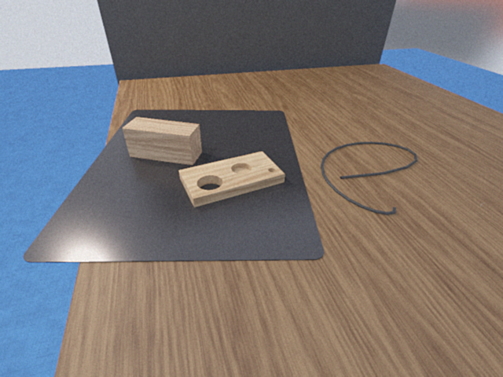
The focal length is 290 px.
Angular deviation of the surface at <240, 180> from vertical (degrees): 90 deg
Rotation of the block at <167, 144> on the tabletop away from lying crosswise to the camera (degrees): 12 deg
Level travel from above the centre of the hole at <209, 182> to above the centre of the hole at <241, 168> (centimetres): 5.0 cm
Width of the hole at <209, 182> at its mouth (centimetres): 3.2 cm
